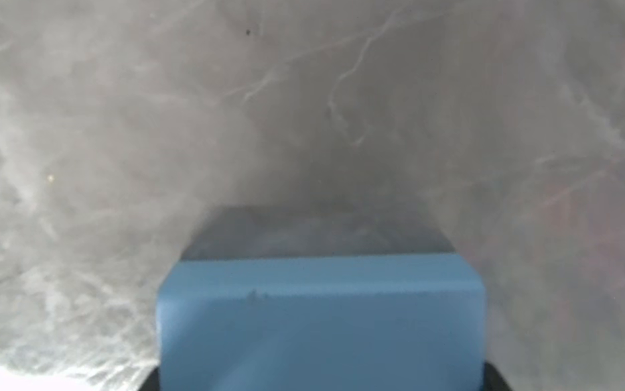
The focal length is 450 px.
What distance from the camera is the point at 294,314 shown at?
0.083m

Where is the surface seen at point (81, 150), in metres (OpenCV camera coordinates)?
(-0.047, -0.009, 0.089)

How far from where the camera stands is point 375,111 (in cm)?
9.3

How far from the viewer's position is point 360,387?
0.286 ft

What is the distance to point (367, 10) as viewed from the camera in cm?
8.8

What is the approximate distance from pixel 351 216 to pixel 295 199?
12mm

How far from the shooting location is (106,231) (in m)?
0.093

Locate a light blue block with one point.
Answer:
[321,346]

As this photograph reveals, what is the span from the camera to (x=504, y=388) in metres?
0.090

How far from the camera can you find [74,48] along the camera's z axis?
0.278 ft

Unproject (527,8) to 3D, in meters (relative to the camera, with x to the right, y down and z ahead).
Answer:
(0.044, -0.036, 0.092)

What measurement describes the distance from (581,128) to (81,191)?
0.106 metres

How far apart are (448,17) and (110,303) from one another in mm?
90

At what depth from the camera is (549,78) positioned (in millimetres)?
95

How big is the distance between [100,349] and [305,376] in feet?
0.150
